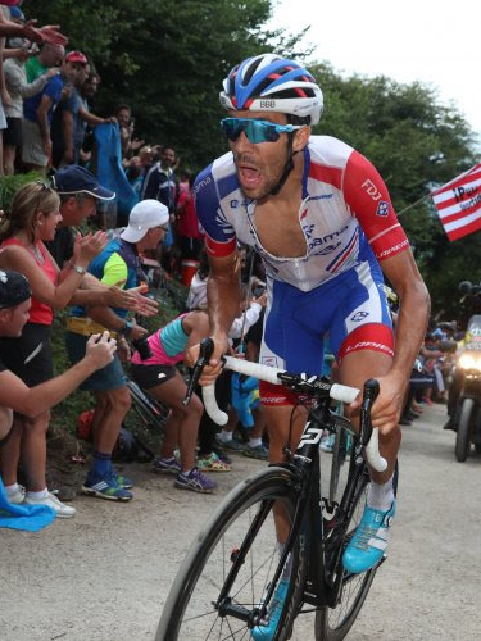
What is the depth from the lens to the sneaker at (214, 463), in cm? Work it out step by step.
Edges: (197, 463), (229, 464)
Real size across the view ≈ 31.8 cm
Apparent size = √((229 - 197)² + (464 - 463)²) = 32 px
Focal length ≈ 930 px
Distance from the camera = focal length · real size / apparent size = 930 · 31.8 / 32 = 924.2 cm
